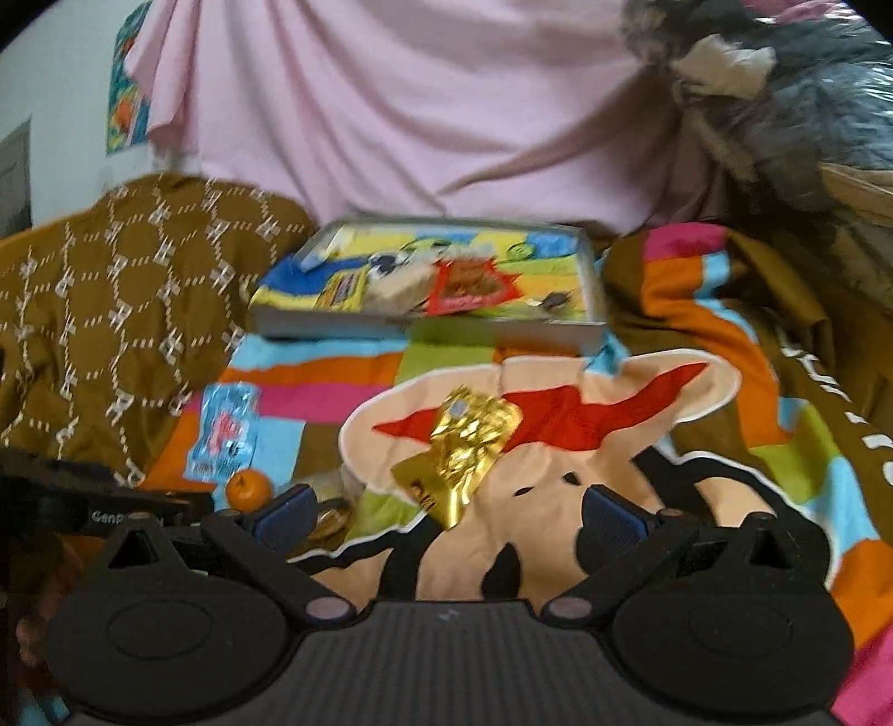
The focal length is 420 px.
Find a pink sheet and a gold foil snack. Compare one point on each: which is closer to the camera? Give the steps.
Pink sheet: pixel (516, 109), depth ~ 47.3 cm
Gold foil snack: pixel (473, 429), depth ~ 30.8 cm
Compare the depths: 30.8 < 47.3
Answer: gold foil snack
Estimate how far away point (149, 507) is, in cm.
15.1
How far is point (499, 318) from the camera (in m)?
0.348
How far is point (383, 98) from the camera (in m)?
0.481
